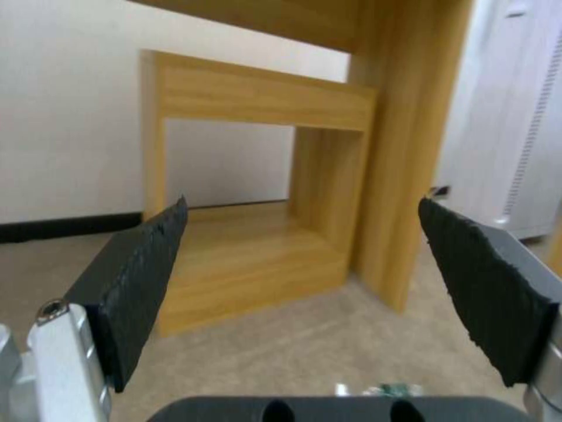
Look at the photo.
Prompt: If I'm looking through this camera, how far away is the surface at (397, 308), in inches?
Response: 33.7 inches

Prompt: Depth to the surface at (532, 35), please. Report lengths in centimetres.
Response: 109.4 centimetres

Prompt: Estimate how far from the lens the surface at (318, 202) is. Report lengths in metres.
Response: 1.011 metres

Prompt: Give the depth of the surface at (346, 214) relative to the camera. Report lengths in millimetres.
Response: 891 millimetres

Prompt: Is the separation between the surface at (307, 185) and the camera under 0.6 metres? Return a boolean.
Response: false

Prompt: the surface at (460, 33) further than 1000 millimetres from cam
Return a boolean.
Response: false

